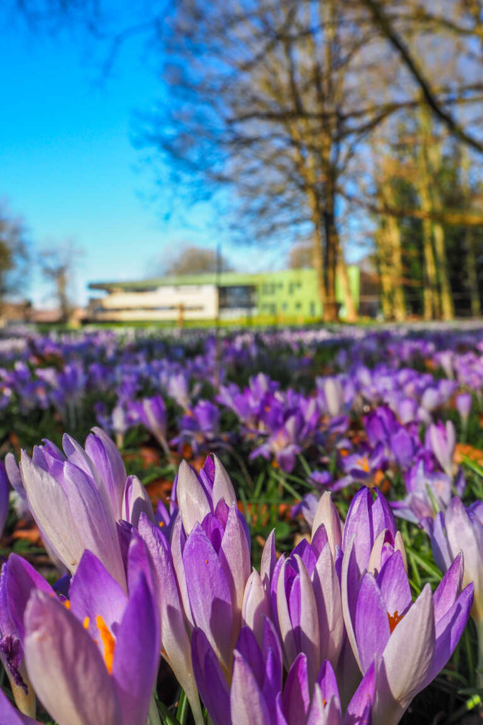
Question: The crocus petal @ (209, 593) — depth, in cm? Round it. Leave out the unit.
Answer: 21

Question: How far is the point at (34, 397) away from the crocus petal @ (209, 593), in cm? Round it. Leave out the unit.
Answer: 9

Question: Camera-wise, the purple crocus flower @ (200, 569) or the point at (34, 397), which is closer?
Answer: purple crocus flower @ (200, 569)

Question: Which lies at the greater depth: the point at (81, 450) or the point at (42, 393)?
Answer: point at (42, 393)

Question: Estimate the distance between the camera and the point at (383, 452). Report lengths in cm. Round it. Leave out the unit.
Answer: 22

